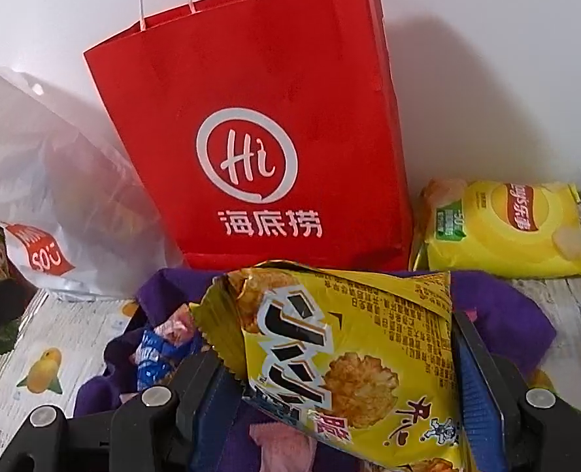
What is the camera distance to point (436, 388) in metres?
0.091

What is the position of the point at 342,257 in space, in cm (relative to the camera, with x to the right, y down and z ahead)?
(4.5, 1.9, 34.5)

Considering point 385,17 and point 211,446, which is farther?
point 385,17

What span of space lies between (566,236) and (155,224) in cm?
42.1

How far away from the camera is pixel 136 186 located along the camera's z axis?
420mm

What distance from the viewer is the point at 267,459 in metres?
0.251

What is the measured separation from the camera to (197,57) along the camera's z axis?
9.98 inches

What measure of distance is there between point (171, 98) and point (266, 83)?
0.260ft

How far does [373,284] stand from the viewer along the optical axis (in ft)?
0.330

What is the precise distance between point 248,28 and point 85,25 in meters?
0.286

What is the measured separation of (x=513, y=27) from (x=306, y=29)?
223mm

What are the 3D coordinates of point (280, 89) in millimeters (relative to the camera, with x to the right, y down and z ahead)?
(-9, -97, 256)

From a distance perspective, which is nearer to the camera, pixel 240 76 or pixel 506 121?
pixel 240 76

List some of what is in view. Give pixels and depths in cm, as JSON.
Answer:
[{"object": "red paper bag", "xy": [263, 139], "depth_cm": 28.8}, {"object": "yellow snack packet", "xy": [348, 354], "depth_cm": 9.1}, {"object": "yellow crisp bag", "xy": [504, 230], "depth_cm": 32.7}]

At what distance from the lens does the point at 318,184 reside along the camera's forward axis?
0.300 meters

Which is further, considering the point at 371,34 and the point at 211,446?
the point at 371,34

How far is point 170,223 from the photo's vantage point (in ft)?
1.261

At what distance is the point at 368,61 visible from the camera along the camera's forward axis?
0.222m
